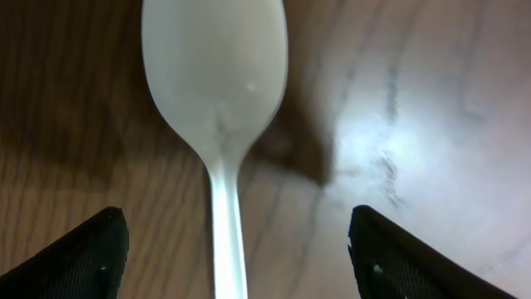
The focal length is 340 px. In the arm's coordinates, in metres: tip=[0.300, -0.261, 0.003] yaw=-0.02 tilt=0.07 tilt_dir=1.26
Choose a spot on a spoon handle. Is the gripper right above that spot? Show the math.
Spoon handle: pixel (227, 230)
Where the gripper would land: (231, 204)
Gap right in the picture ≈ -0.002 m
Gap up in the picture ≈ -0.011 m
Picture right, in the arm's axes = (cos(yaw), sin(yaw)) = (cos(-0.02), sin(-0.02)) = (1.000, -0.020)
Picture up, in the arm's axes = (-sin(yaw), cos(yaw)) = (0.020, 1.000)
Move = gap right × picture right + gap up × picture up = -0.002 × (1.000, -0.020) + (-0.011) × (0.020, 1.000) = (-0.002, -0.011) m
New position = tip + move = (0.300, -0.261) + (-0.002, -0.011) = (0.298, -0.272) m
Length of the move = √((-0.002)² + (-0.011)²) = 0.011 m
Lined up (within 0.02 m)? 0.011 < 0.02, so yes
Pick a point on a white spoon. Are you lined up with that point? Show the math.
White spoon: pixel (216, 53)
Where the gripper would land: (231, 204)
Gap right in the picture ≈ -0.004 m
Gap up in the picture ≈ 0.049 m
Picture right, in the arm's axes = (cos(yaw), sin(yaw)) = (cos(-0.02), sin(-0.02)) = (1.000, -0.020)
Picture up, in the arm's axes = (-sin(yaw), cos(yaw)) = (0.020, 1.000)
Move = gap right × picture right + gap up × picture up = -0.004 × (1.000, -0.020) + 0.049 × (0.020, 1.000) = (-0.003, 0.049) m
New position = tip + move = (0.300, -0.261) + (-0.003, 0.049) = (0.297, -0.212) m
Length of the move = √((-0.003)² + 0.049²) = 0.049 m
Lined up (within 0.02 m)? 0.049 ≥ 0.02, so no
